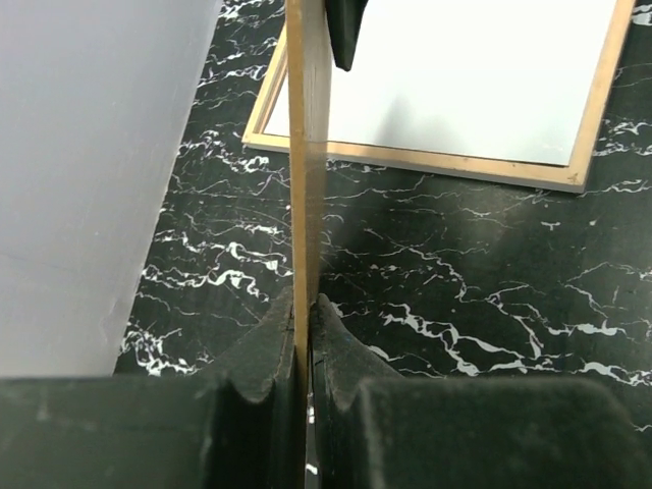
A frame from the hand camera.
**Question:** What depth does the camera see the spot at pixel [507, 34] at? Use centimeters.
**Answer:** Roughly 50.2 cm.

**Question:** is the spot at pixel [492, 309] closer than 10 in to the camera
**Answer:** No.

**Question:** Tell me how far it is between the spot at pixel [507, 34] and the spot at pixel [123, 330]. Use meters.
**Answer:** Roughly 0.671 m.

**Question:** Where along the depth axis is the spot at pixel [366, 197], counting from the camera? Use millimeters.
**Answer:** Roughly 536 mm.

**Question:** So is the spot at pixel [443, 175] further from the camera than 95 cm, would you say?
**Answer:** No.

